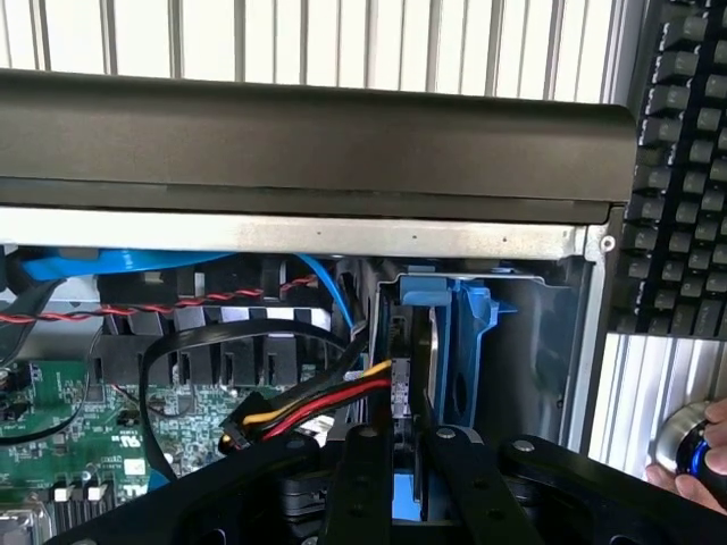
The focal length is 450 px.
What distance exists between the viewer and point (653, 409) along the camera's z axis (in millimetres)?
350

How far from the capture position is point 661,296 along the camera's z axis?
290 millimetres

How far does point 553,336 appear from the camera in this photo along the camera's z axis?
175 millimetres

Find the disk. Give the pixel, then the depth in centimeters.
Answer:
(412, 353), 15.8 centimeters

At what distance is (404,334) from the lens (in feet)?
0.507

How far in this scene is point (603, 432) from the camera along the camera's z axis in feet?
1.153

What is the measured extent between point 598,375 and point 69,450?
1.060 ft

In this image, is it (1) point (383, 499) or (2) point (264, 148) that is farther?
(2) point (264, 148)

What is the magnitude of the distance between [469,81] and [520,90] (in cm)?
3.5

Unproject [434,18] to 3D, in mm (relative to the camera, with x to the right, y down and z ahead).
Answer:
(45, -164, 281)

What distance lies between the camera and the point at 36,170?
4.76 inches

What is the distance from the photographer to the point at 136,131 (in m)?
0.122

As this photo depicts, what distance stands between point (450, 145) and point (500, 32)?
8.17 inches

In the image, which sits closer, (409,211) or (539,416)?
(409,211)

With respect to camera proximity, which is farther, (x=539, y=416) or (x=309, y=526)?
(x=539, y=416)

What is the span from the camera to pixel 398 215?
132 mm

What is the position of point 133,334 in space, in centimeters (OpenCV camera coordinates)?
(-10.8, 2.7, 20.8)

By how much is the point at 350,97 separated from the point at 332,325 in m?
0.109
